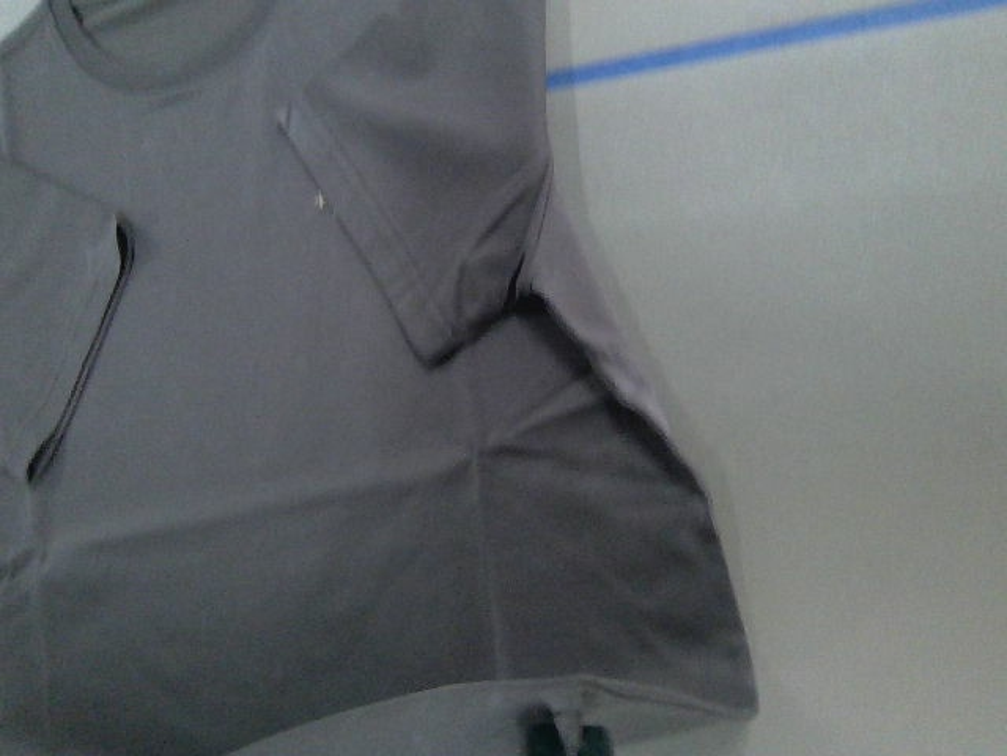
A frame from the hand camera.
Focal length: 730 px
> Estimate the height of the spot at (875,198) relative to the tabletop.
0.0 cm
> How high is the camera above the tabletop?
33.7 cm
